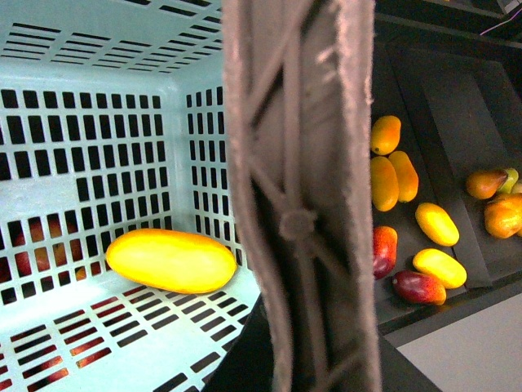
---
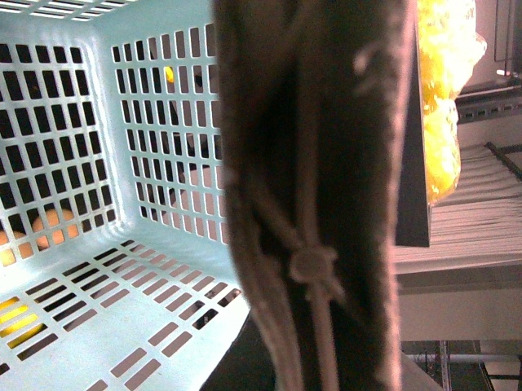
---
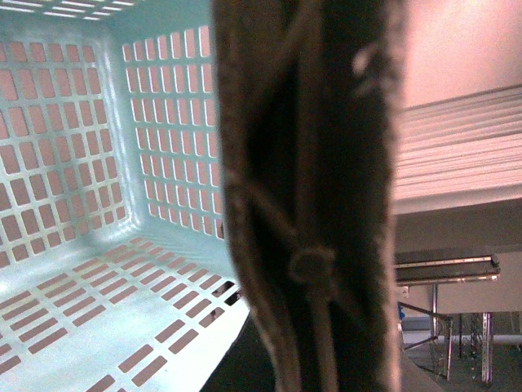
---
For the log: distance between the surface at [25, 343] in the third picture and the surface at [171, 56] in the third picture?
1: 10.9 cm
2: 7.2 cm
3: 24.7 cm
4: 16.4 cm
3
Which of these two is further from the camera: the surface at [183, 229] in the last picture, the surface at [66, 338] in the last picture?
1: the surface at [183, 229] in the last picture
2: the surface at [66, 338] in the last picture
1
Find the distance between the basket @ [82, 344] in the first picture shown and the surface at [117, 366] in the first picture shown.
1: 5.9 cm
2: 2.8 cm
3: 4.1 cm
3
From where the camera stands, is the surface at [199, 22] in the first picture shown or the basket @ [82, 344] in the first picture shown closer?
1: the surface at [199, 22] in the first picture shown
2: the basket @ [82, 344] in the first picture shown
1
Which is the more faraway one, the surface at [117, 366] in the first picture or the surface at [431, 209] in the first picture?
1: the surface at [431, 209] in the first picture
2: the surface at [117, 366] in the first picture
1
